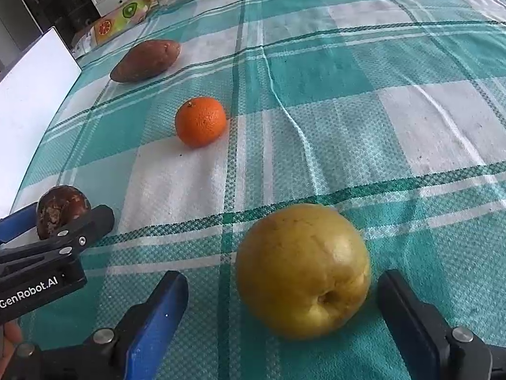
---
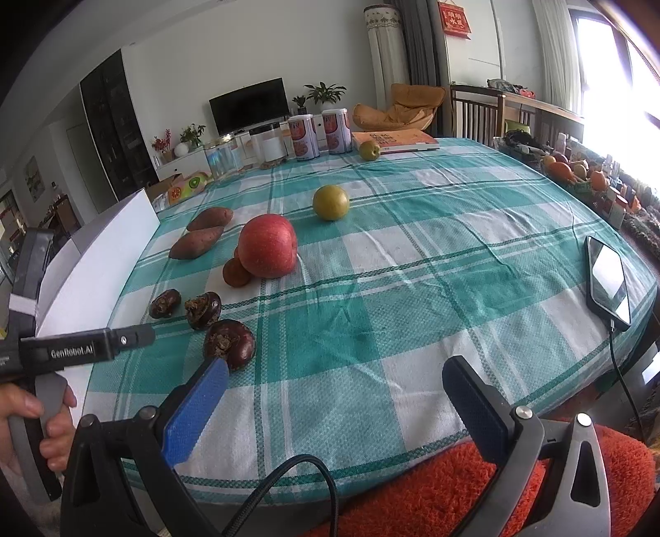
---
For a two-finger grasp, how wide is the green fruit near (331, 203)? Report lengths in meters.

Approx. 0.050 metres

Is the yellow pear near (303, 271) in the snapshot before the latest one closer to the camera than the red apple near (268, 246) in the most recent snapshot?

Yes

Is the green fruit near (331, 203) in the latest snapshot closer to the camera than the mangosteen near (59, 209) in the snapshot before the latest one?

No

